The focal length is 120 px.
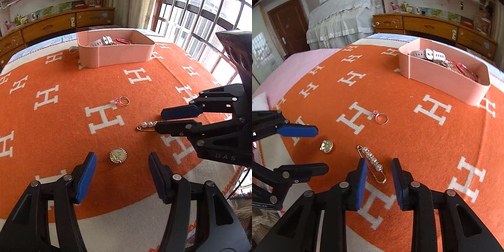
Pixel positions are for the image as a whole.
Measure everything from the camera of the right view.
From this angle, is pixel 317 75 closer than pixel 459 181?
No

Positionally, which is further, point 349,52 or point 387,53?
point 349,52

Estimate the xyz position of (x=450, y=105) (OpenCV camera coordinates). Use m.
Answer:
(0.112, -0.034, 0.160)

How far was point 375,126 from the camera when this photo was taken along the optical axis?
0.158 m

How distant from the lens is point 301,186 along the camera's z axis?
0.404ft

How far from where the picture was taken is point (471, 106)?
153 mm

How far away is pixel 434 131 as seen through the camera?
0.461ft

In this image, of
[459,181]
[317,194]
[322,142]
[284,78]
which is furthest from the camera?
[284,78]

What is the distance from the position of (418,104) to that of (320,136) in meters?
0.155

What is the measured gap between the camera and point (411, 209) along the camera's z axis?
0.063m

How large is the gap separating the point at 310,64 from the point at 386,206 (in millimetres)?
953

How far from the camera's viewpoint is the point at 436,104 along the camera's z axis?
16.4 cm

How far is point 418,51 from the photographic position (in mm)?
177

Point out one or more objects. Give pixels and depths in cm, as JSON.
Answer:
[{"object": "pink stone", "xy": [381, 117], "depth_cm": 16.5}, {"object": "pink box", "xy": [446, 81], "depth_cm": 15.7}, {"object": "pearl safety pin", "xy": [374, 162], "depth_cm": 12.7}]

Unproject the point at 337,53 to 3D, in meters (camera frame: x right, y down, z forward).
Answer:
(-0.148, -0.266, 0.358)

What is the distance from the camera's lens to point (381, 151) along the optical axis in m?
0.137

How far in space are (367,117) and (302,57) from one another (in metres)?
1.308

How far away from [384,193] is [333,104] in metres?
0.163
